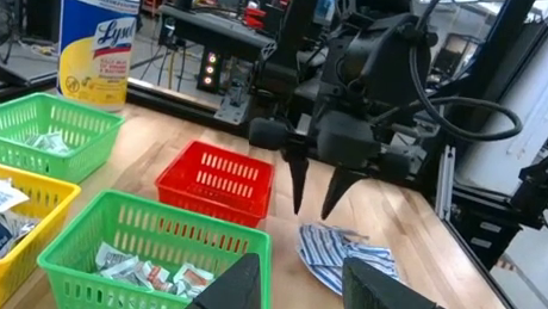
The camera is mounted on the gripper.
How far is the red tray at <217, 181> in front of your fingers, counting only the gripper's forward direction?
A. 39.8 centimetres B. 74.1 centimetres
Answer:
A
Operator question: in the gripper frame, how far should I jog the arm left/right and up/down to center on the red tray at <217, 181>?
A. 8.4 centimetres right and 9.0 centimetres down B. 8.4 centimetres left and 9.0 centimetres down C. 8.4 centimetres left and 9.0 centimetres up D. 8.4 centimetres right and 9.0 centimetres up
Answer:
B
